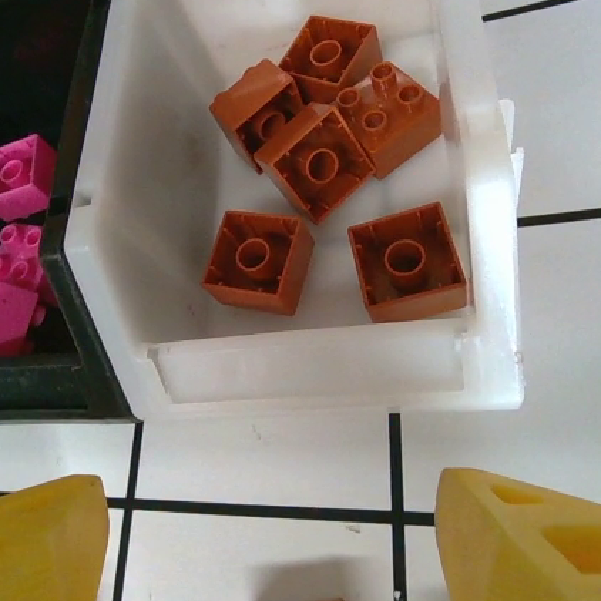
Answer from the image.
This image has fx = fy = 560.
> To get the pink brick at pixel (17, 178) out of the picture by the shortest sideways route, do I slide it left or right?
Left
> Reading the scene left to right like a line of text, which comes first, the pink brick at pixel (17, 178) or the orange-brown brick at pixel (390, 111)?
The pink brick
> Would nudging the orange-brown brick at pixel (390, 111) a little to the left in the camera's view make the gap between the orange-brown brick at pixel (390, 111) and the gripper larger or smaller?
Smaller
